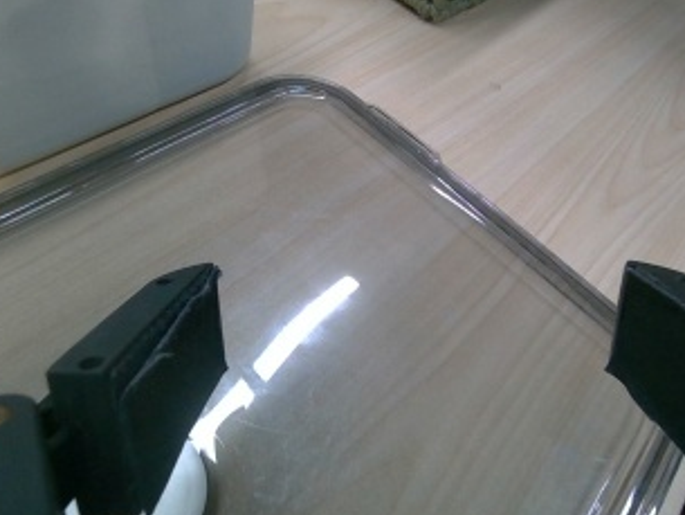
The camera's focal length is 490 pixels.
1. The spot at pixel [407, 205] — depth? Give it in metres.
0.186 metres.
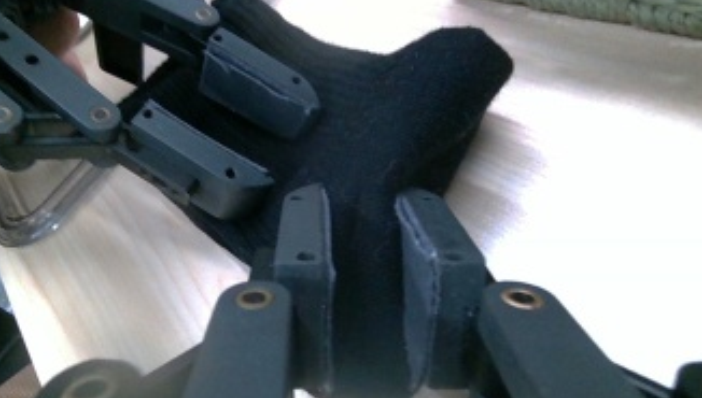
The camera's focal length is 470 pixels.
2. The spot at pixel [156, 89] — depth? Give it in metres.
0.152 metres.
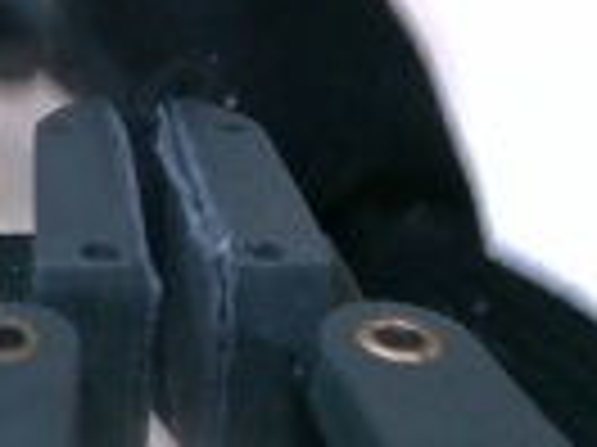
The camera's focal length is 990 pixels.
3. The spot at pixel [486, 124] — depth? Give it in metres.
0.154 metres.
